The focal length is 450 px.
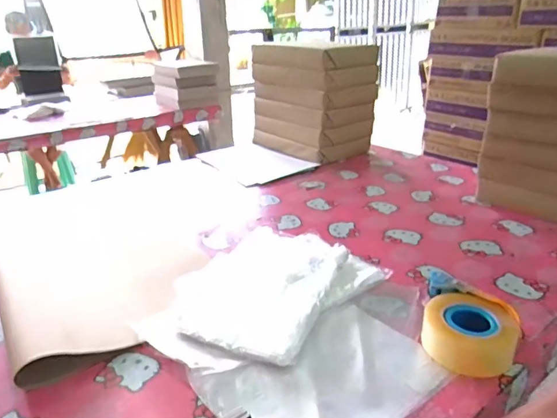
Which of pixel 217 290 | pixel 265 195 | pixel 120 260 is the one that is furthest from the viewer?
pixel 265 195

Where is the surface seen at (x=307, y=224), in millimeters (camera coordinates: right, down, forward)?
(70, 35, 1079)

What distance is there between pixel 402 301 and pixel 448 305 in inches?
3.96

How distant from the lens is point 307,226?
1.066m

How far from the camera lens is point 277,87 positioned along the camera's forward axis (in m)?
1.516

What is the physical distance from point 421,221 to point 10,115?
2308 mm

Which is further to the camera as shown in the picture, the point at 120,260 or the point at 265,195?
the point at 265,195

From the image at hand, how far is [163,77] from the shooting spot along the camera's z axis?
2379 millimetres

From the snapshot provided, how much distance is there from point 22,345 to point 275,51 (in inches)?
44.82

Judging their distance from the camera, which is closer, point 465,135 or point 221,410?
point 221,410

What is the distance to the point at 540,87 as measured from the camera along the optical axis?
40.63 inches

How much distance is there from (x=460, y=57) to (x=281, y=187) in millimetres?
1244

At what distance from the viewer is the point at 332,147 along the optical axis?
4.791ft

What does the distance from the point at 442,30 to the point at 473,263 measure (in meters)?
1.538

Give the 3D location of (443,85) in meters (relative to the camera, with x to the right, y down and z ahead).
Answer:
(0.778, -0.582, 2.136)

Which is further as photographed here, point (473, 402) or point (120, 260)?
point (120, 260)

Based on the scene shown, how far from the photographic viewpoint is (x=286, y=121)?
1.544 m

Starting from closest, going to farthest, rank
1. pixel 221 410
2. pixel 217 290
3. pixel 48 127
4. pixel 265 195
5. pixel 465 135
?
pixel 221 410 → pixel 217 290 → pixel 265 195 → pixel 465 135 → pixel 48 127

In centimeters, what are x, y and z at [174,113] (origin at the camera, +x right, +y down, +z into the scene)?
(-55.4, -51.0, 237.3)

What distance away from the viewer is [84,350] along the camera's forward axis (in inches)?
26.11

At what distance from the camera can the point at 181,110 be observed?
7.857 ft

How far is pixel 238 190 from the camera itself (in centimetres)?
131.8

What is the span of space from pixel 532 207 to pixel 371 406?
2.669ft
